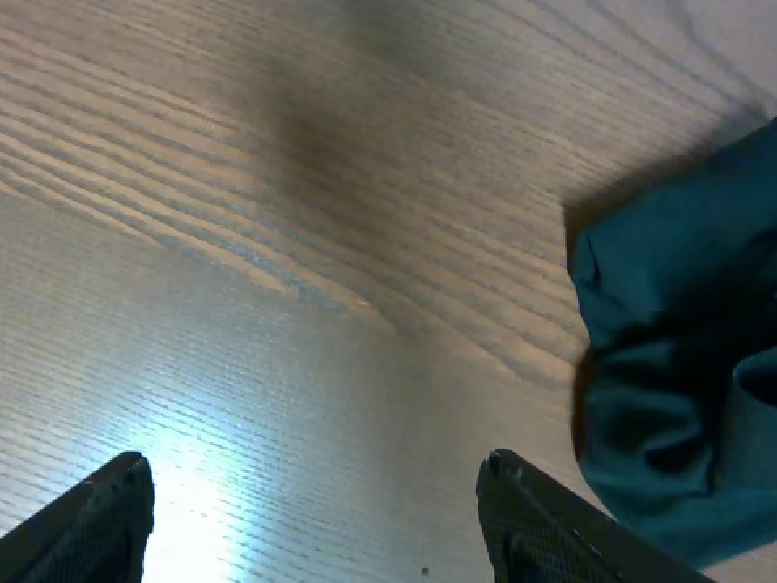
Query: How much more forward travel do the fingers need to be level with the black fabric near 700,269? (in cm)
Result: 20.0 cm.
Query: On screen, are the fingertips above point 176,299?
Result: No.
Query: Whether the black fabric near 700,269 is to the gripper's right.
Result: Yes.
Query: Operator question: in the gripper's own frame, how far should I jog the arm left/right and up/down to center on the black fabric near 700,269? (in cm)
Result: 21.6 cm right / 4.6 cm down.
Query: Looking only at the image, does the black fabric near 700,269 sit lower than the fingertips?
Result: No.
